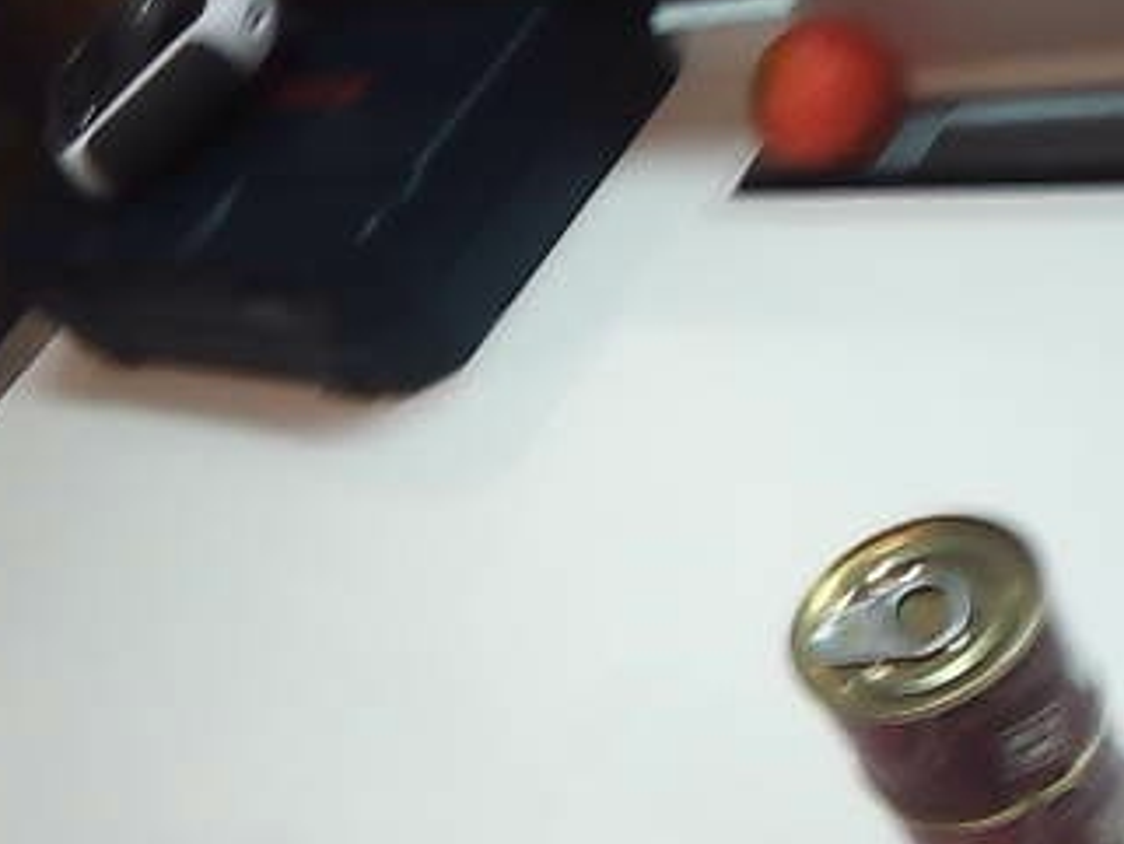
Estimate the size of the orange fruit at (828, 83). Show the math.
True size ≈ 6.5 cm
Edge pixels: (828, 19), (828, 166)
Size in pixels = 166 - 19 = 147 px
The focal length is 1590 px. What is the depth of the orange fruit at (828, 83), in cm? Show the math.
Depth = focal length · true size / size in pixels = 1590 · 6.5 / 147 = 70.3 cm
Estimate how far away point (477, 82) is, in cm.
78.6
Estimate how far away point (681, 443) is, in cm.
68.1
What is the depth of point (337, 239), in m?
0.759
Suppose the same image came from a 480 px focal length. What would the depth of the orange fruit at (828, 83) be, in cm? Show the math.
Depth = focal length · true size / size in pixels = 480 · 6.5 / 147 = 21.2 cm
